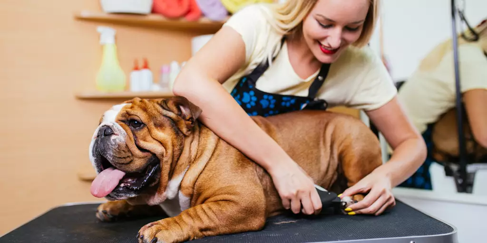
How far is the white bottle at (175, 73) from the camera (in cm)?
289.5
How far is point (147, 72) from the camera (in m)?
2.90
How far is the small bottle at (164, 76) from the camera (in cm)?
299.0
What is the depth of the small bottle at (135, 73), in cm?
289.8
